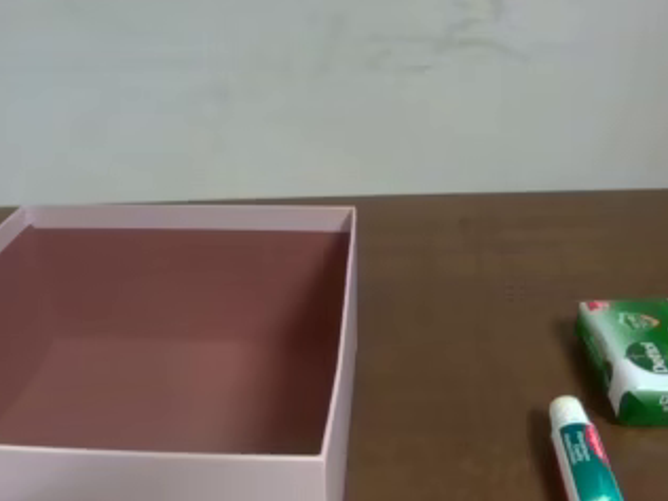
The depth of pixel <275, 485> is 21.2 centimeters.
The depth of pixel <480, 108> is 60.1 centimeters.
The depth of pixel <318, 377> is 39.4 centimeters.
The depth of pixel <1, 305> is 36.1 centimeters.
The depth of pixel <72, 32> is 56.4 centimeters.
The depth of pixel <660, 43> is 57.9 centimeters.
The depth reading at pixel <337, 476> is 27.0 centimeters.
